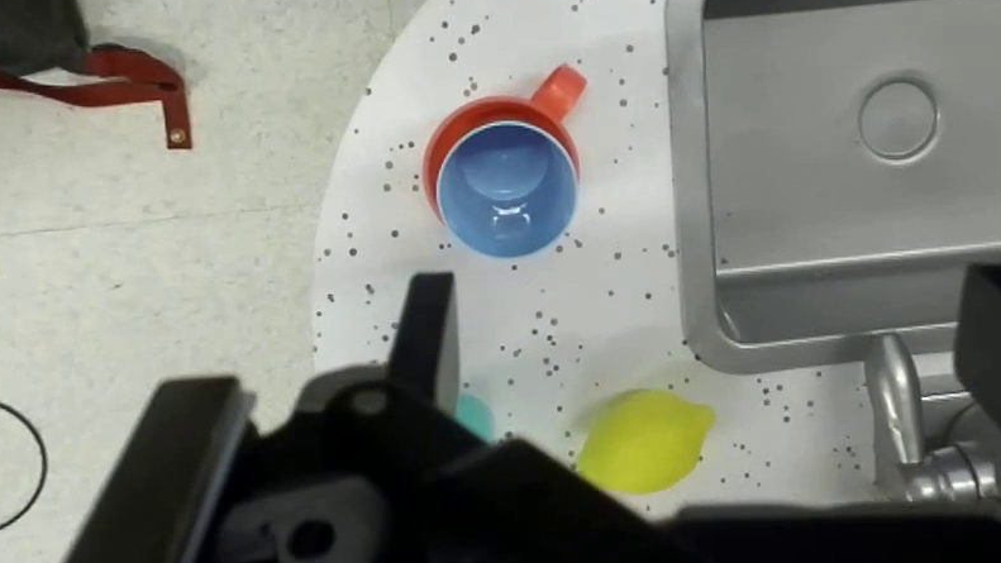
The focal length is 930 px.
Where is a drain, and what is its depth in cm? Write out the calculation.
Position in the image: (897, 106)
Edge pixels: (897, 80), (897, 160)
Apparent span = 160 − 80 = 80 px
Real span ≈ 3.9 cm
Distance from the camera = focal length × real span / apparent span = 930 × 3.9 / 80 = 45.3 cm
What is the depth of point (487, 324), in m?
0.385
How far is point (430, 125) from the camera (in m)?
0.388
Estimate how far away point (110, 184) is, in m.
0.927
